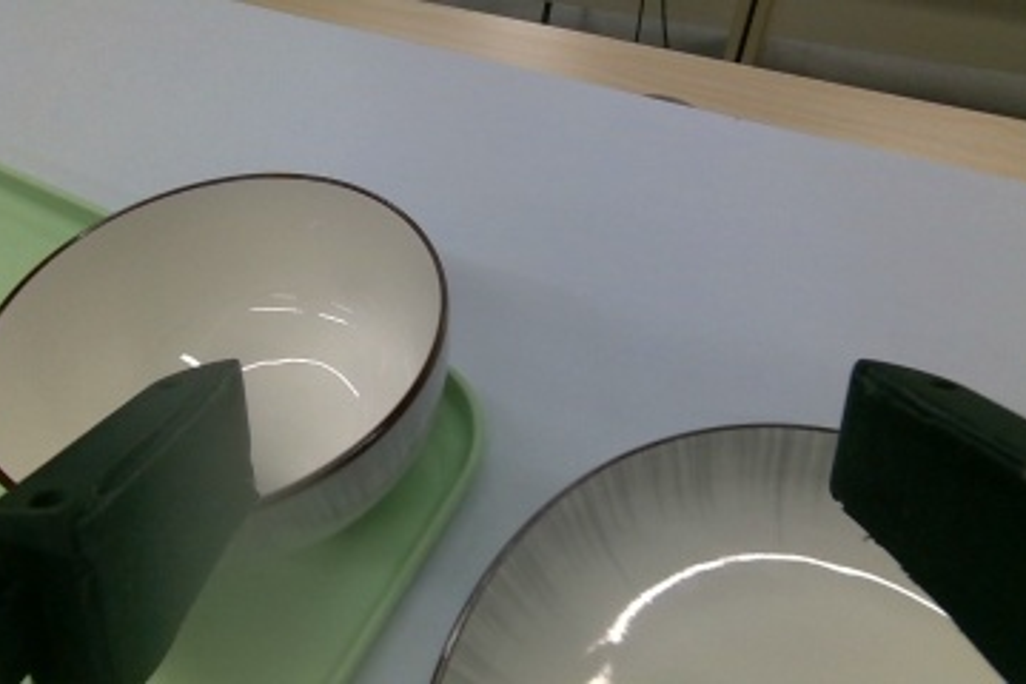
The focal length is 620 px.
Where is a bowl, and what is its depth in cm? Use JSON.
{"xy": [272, 272], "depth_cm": 20.4}
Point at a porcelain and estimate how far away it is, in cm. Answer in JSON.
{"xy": [691, 574], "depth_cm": 16.4}
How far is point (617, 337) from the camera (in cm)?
22.6
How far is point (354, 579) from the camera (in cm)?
17.1
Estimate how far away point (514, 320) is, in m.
0.234
